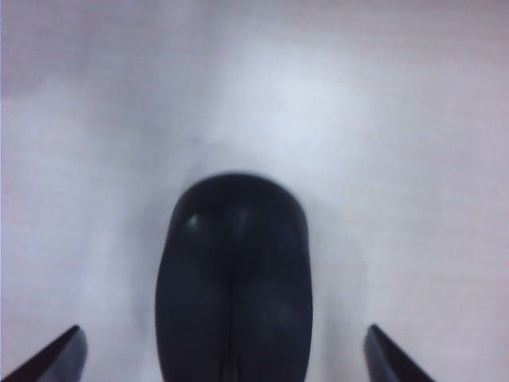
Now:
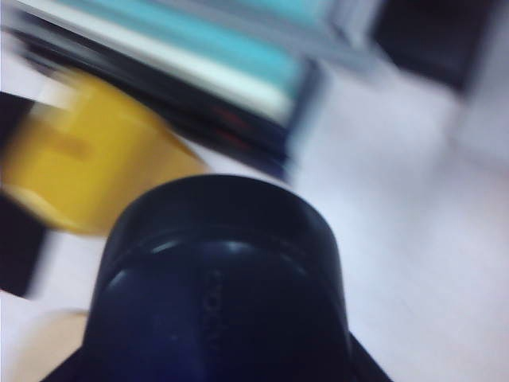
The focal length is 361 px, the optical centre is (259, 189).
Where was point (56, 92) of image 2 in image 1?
out of view
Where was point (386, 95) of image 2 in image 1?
out of view
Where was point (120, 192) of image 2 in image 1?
out of view
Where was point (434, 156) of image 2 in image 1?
out of view
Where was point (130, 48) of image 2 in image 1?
out of view
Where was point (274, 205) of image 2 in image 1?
on the gripper
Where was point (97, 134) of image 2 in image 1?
out of view
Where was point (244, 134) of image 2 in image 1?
out of view
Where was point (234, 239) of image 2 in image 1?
moved
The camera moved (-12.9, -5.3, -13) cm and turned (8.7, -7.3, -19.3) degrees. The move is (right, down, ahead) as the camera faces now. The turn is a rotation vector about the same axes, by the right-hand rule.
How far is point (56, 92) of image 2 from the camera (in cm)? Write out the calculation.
Same point in image 1: out of view, so can't triangulate
Estimated depth ≈ 38.1 cm
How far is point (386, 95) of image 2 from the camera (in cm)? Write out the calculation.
Same point in image 1: out of view, so can't triangulate
Estimated depth ≈ 32.7 cm
